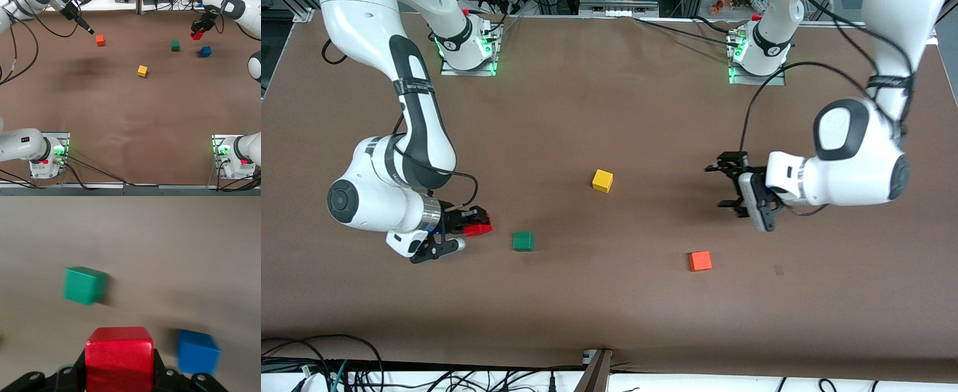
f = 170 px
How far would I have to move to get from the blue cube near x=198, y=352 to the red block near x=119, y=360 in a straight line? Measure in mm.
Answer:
153 mm
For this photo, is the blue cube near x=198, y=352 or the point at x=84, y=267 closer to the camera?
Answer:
The blue cube near x=198, y=352
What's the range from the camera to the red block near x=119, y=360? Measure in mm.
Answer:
129 mm
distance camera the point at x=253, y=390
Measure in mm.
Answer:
279 mm
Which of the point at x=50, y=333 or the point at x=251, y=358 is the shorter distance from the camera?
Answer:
The point at x=251, y=358
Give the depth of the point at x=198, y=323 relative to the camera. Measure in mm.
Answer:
276 mm
